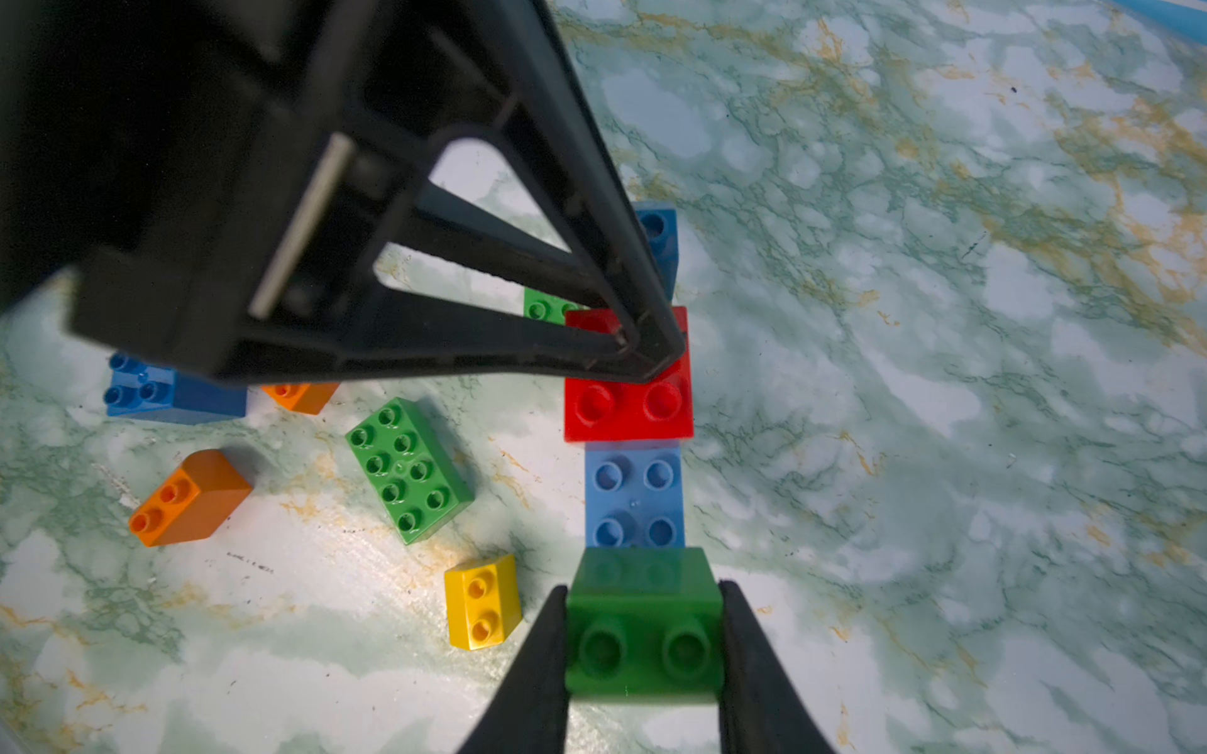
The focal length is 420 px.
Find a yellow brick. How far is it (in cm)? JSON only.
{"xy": [479, 585], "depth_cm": 18.8}
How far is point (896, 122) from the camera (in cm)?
27.2
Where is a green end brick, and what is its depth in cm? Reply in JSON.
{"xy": [400, 453], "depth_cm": 21.0}
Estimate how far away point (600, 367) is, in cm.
9.3
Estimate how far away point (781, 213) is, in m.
0.258
